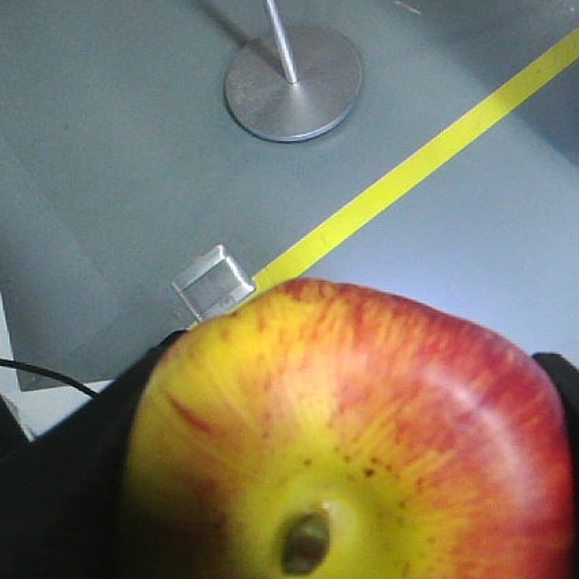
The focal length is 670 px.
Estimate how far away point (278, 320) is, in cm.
9.5
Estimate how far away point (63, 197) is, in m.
1.331
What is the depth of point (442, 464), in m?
0.087
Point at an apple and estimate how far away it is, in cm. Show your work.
Location: (334, 430)
Opposite edges: (132, 429), (564, 429)
Apparent span = 564 - 132 = 432 px
True span ~ 6.0 cm
Depth = focal length * true span / apparent span = 670 * 6.0 / 432 = 9.3 cm
